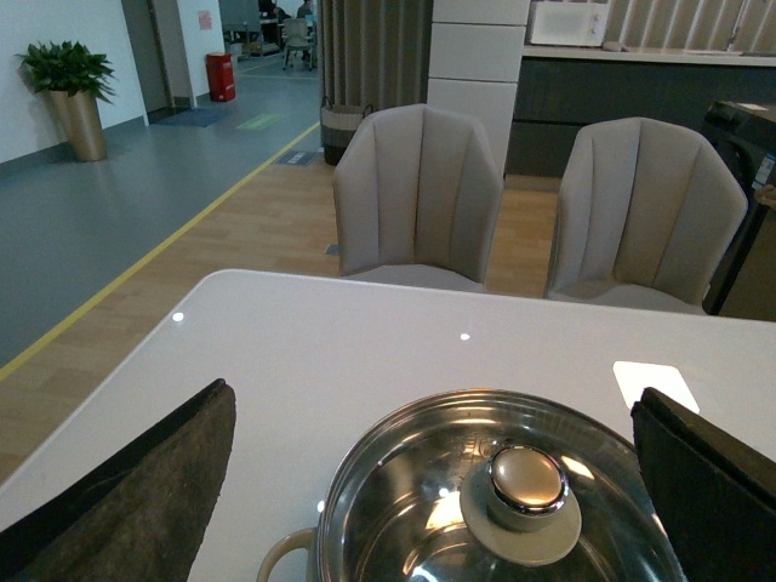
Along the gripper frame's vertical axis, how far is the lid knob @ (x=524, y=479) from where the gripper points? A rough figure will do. Down: 15 centimetres
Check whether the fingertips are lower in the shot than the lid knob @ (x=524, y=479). No
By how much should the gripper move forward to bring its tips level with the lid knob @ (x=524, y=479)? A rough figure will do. Approx. 10 centimetres
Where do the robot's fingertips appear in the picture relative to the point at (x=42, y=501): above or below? Above
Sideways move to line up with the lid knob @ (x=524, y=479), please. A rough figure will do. Right: 7 centimetres
